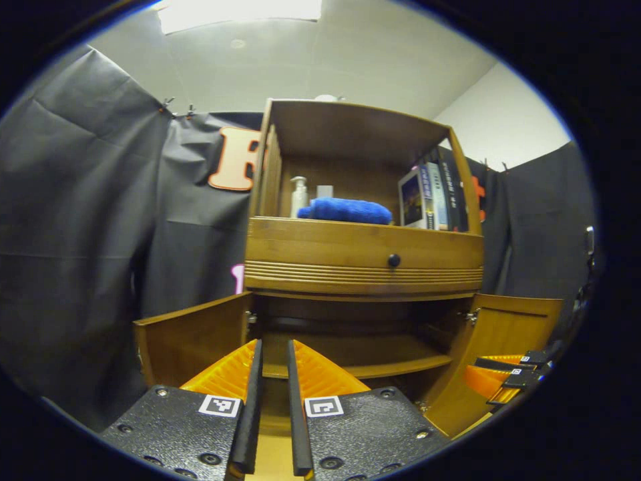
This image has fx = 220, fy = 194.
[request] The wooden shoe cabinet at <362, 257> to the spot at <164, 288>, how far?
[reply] ~58.7 centimetres
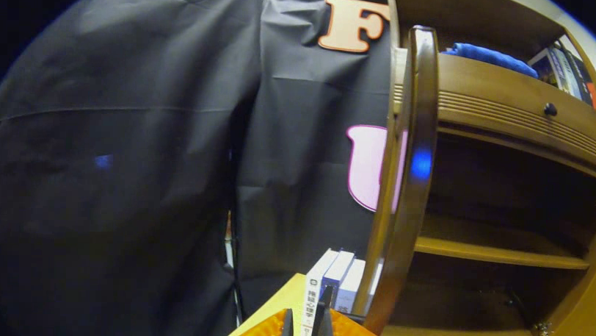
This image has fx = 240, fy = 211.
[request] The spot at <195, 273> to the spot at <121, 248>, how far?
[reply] ~26.7 centimetres
